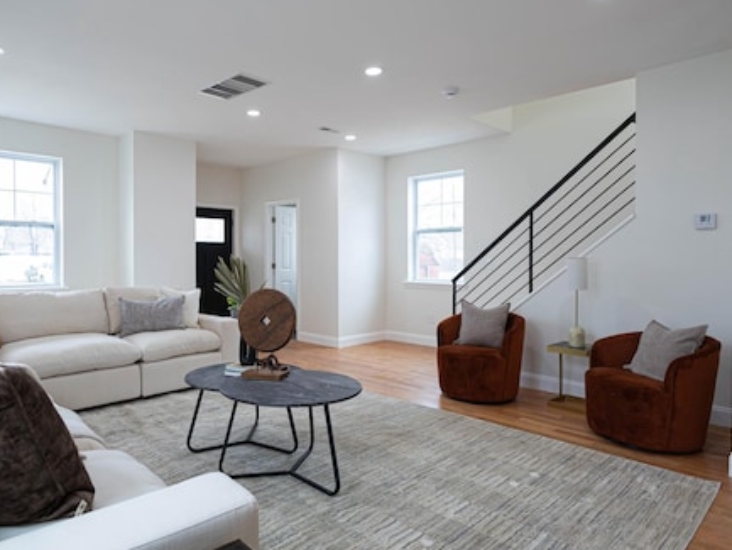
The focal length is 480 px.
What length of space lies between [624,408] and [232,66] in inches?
143

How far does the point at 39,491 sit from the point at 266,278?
21.2 ft

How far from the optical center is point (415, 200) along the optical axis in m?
6.91

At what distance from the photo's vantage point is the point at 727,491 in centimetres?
275

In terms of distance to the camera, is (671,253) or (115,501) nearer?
(115,501)

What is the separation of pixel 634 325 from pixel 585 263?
1.97 ft

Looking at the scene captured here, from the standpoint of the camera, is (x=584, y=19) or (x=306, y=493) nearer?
(x=306, y=493)

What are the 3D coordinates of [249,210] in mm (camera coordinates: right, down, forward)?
(-1936, -1054, 7688)

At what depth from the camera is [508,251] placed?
5.90 metres

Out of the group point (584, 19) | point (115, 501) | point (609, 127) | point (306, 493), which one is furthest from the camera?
point (609, 127)

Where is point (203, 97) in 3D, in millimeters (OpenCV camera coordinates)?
(-1517, -1647, 4281)

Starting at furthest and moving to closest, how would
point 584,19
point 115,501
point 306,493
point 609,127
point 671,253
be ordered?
point 609,127, point 671,253, point 584,19, point 306,493, point 115,501

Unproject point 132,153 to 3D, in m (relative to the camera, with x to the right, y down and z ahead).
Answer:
(-2.78, -1.44, 5.40)

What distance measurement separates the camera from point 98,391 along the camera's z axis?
141 inches

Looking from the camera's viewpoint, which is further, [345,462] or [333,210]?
[333,210]

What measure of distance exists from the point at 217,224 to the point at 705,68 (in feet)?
20.5

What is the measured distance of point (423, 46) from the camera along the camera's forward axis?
3411mm

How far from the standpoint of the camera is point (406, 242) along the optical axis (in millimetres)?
6898

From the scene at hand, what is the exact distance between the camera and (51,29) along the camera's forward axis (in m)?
2.90

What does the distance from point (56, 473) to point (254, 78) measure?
3.51 m

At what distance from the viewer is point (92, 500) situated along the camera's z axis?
1.18m

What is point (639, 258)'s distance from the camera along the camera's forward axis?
4.06m

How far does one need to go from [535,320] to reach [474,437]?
5.52ft
